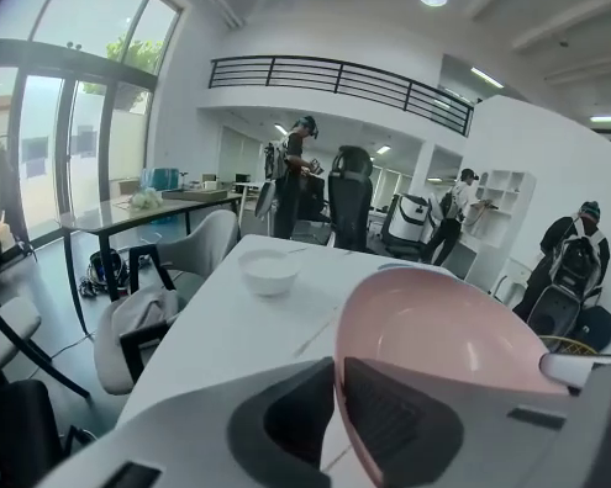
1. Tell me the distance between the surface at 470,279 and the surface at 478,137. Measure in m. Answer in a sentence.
It comes to 2.94 metres.
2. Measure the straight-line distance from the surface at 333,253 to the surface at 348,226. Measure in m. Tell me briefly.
Around 0.63 metres, point to point.
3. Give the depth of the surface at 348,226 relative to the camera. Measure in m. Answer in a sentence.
That's 1.10 metres.
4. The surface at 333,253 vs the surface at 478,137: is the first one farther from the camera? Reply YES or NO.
NO
